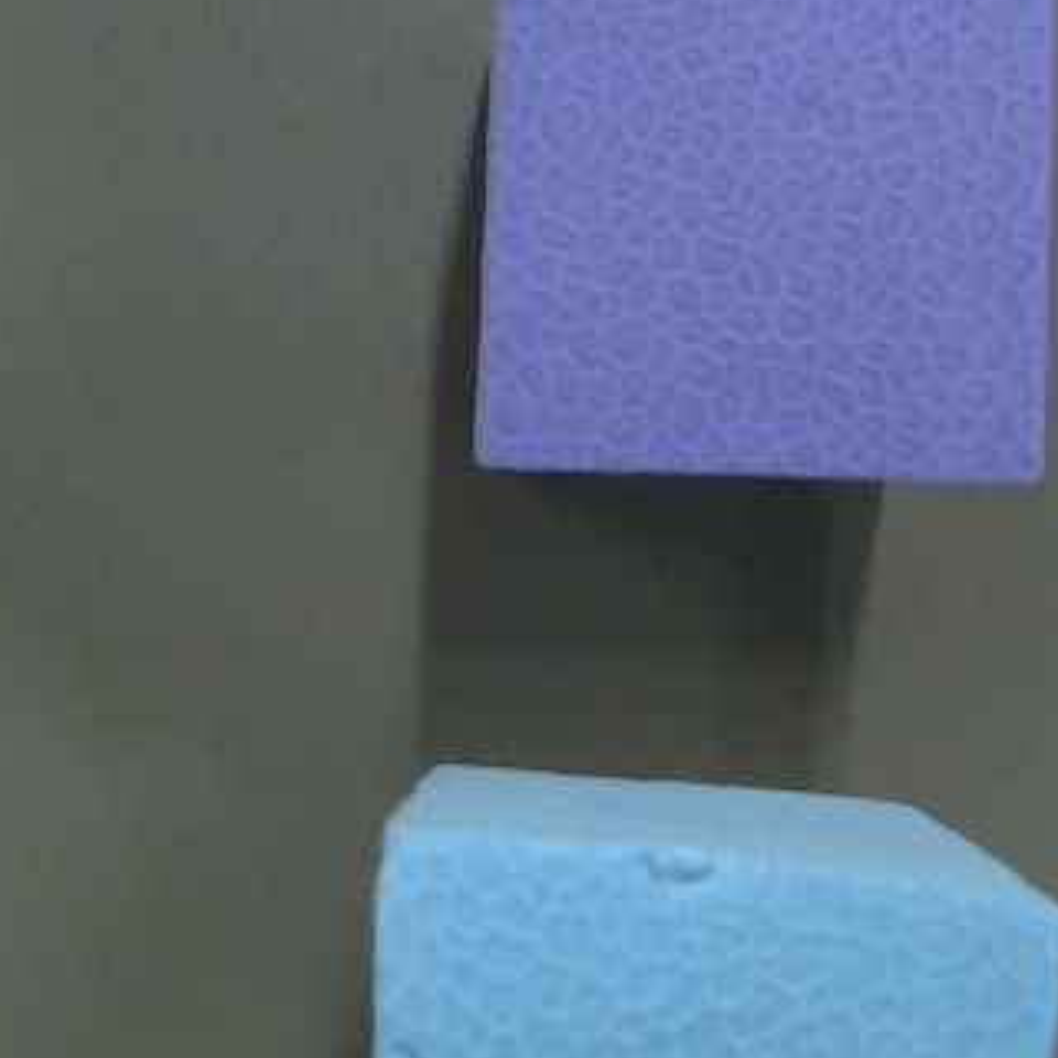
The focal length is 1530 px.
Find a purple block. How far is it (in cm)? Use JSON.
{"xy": [765, 186], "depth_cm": 16.3}
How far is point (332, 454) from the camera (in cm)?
22.0
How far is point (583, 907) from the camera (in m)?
0.138
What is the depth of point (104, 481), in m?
0.218
